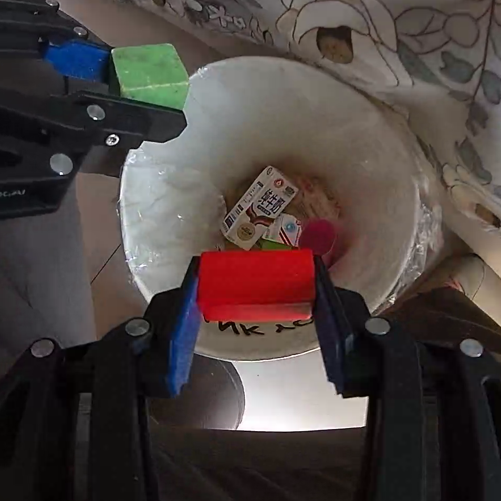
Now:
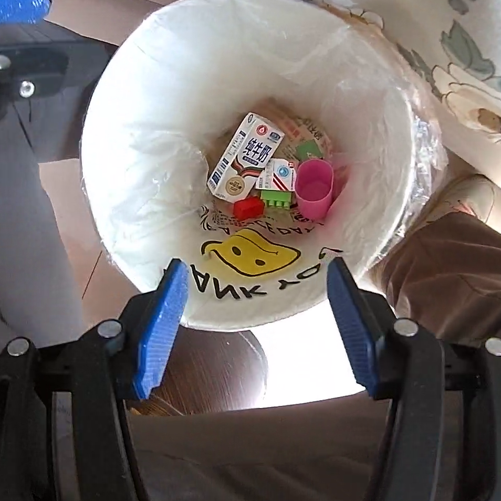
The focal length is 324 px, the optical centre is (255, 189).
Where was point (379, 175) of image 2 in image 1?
[381, 246]
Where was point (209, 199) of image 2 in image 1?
[221, 240]
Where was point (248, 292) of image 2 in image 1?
[247, 330]
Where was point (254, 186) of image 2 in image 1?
[262, 236]
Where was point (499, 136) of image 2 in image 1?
[491, 227]
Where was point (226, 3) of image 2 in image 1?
[276, 70]
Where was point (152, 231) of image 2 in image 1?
[169, 261]
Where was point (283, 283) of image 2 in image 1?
[280, 327]
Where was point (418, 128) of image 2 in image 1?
[423, 214]
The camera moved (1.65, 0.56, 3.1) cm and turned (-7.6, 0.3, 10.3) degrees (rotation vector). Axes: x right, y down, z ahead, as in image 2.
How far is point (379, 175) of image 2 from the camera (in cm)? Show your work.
Match in image 1: (381, 246)
Lens distortion: too large to triangulate
Depth ≈ 24.6 cm
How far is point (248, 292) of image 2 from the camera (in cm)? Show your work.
Match in image 1: (247, 330)
Lens distortion: too large to triangulate
Depth ≈ 26.1 cm
